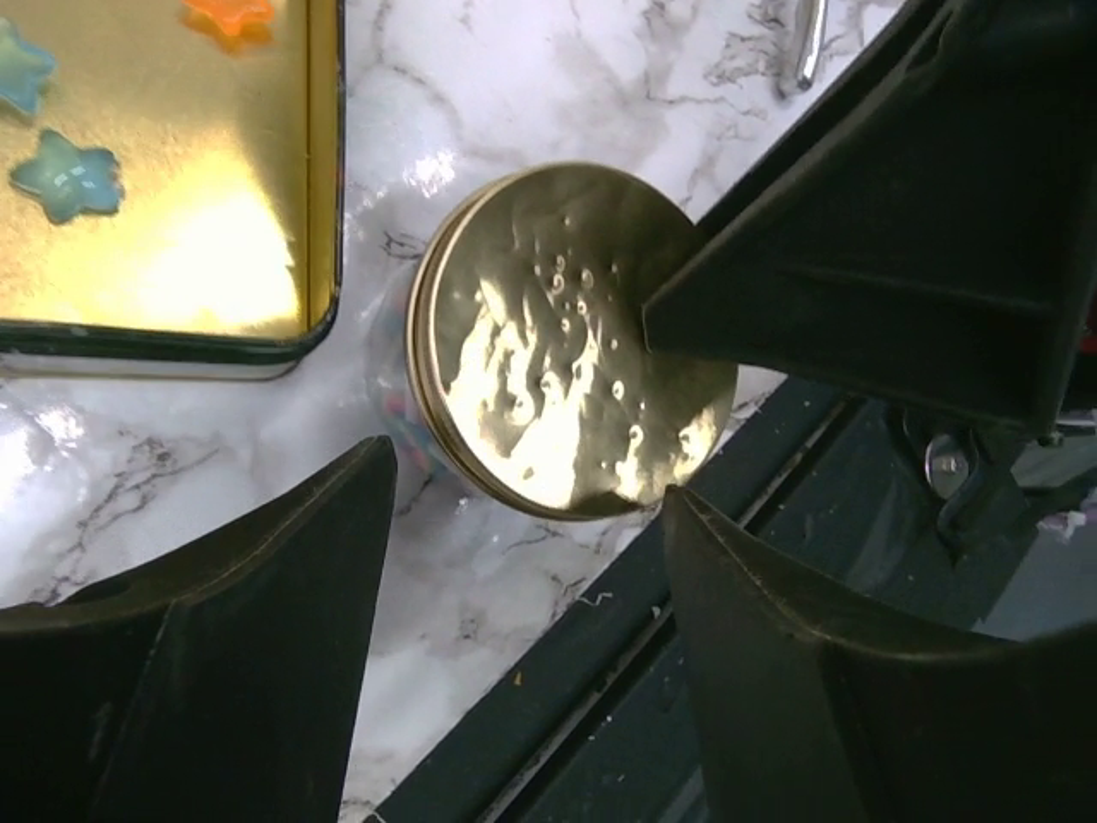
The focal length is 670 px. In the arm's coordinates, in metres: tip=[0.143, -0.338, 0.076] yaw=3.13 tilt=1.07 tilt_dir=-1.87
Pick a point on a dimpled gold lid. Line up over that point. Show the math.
Dimpled gold lid: at (573, 424)
Going straight down, the gripper lands at: (524, 504)
Error right in the picture ≈ 0.010 m
Error up in the picture ≈ 0.017 m
Picture right, in the arm's axes = (cos(yaw), sin(yaw)) = (cos(3.13), sin(3.13)) = (-1.000, 0.012)
Picture up, in the arm's axes = (-sin(yaw), cos(yaw)) = (-0.012, -1.000)
Move = error right × picture right + error up × picture up = 0.010 × (-1.000, 0.012) + 0.017 × (-0.012, -1.000) = (-0.010, -0.017) m
Target = tip + move = (0.143, -0.338) + (-0.010, -0.017) = (0.133, -0.355) m
Distance to move = √((-0.010)² + (-0.017)²) = 0.01972 m
Lined up already (within 0.02 m)? 0.01972 < 0.02, so yes
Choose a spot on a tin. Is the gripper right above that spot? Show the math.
Tin: at (208, 278)
Going straight down, the gripper lands at: (524, 504)
Error right in the picture ≈ -0.067 m
Error up in the picture ≈ 0.059 m
Picture right, in the arm's axes = (cos(yaw), sin(yaw)) = (cos(3.13), sin(3.13)) = (-1.000, 0.012)
Picture up, in the arm's axes = (-sin(yaw), cos(yaw)) = (-0.012, -1.000)
Move = error right × picture right + error up × picture up = -0.067 × (-1.000, 0.012) + 0.059 × (-0.012, -1.000) = (0.066, -0.060) m
Target = tip + move = (0.143, -0.338) + (0.066, -0.060) = (0.209, -0.398) m
Distance to move = √(0.066² + (-0.060)²) = 0.089 m
Lined up (within 0.02 m)? 0.089 ≥ 0.02, so no
